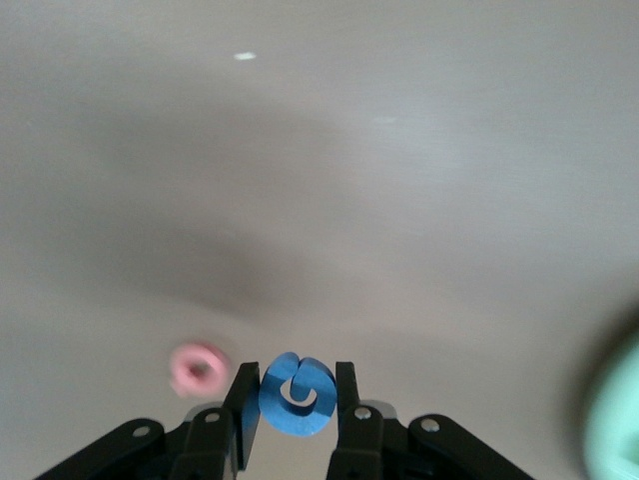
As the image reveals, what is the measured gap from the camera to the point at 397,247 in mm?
234

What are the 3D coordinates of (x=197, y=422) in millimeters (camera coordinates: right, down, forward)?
(-37, 53, 114)

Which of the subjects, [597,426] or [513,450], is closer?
[597,426]

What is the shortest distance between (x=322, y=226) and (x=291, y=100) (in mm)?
73

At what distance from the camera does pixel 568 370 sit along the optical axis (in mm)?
261

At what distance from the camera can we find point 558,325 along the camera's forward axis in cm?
25.2

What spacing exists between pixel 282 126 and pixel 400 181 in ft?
0.243

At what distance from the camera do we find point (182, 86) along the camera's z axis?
20.6 centimetres

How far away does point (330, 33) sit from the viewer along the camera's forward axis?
20.1 centimetres

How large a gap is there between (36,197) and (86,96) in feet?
0.218

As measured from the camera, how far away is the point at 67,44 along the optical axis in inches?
7.85

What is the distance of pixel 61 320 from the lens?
24.2 centimetres

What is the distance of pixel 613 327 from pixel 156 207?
0.985 feet

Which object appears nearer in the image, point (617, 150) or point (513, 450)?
point (617, 150)

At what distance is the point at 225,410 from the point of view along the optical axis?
0.390ft

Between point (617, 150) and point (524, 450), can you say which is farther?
point (524, 450)

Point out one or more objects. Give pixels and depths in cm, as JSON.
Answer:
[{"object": "blue rounded letter", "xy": [297, 395], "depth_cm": 15.0}, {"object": "pink-red letter", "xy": [203, 368], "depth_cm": 25.1}]

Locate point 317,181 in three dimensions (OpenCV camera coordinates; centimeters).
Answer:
(-0.3, -3.4, 22.2)
